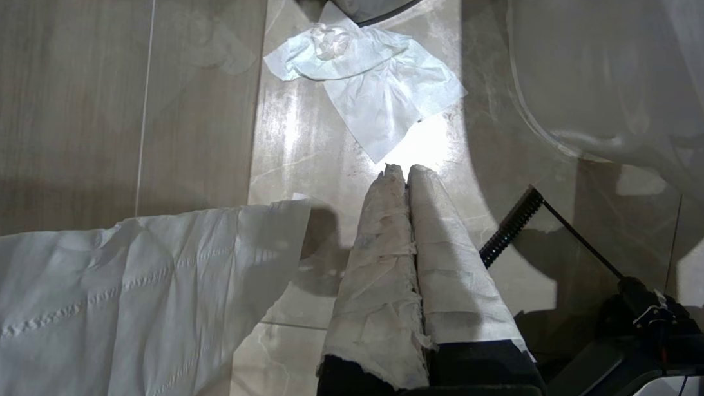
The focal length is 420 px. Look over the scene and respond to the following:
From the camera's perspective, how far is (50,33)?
0.710 feet

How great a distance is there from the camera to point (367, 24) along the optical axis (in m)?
0.563

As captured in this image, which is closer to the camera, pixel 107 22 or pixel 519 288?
pixel 107 22

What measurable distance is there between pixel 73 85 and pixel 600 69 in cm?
42.2

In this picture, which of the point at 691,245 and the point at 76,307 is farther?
the point at 691,245

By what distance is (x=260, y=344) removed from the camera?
60.2 cm

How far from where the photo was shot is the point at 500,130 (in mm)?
575

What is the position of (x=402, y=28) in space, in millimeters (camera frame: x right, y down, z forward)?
(69, -230, 571)

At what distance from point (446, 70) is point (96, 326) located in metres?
0.536

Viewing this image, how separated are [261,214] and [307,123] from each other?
0.323 meters

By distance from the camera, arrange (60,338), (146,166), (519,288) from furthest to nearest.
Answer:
(519,288) > (146,166) > (60,338)

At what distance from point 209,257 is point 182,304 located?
0.029 m

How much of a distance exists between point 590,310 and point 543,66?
34.8cm

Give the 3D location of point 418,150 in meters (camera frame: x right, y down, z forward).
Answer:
(0.092, -0.065, 0.581)

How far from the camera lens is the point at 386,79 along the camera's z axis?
1.875ft

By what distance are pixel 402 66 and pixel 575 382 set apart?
0.423 meters

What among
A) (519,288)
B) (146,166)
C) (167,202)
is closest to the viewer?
(146,166)

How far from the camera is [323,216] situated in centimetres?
59.1

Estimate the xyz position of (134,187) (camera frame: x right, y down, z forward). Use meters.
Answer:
(-0.159, -0.008, 0.312)

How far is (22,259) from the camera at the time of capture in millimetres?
91

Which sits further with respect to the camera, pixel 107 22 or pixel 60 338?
pixel 107 22

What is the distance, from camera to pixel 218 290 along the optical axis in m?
0.228

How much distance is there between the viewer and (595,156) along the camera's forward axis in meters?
0.551
